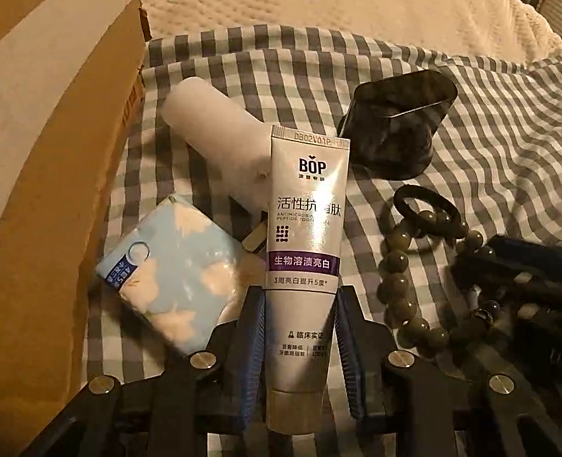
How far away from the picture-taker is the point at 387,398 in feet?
0.205

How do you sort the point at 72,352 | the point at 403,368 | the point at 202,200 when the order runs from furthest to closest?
1. the point at 202,200
2. the point at 72,352
3. the point at 403,368

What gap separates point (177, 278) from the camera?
12.3cm

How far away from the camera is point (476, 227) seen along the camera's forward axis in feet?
0.578

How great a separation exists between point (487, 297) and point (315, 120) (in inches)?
5.48

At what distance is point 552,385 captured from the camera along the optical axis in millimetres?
74

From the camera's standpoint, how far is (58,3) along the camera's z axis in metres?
0.062

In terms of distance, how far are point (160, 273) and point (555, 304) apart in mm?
149

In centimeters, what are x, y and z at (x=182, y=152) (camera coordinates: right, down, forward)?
(-5.3, -4.0, 17.3)

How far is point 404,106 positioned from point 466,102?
0.103m

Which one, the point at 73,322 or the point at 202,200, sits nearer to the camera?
the point at 73,322

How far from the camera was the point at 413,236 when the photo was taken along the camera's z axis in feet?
0.537

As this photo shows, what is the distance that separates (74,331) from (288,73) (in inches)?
7.39

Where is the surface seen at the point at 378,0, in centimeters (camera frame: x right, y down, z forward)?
(9.0, -21.5, 25.7)

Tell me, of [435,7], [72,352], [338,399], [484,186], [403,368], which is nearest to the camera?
[403,368]

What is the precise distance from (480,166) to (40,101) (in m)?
0.238

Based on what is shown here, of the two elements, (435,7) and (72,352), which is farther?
(435,7)

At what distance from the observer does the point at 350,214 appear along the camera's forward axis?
174 mm

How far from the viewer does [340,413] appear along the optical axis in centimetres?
12.1

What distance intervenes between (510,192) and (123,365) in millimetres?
239

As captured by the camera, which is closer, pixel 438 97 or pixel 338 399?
pixel 338 399

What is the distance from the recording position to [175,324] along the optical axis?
115mm

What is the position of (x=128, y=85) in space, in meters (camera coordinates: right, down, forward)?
(-0.072, -0.065, 0.137)
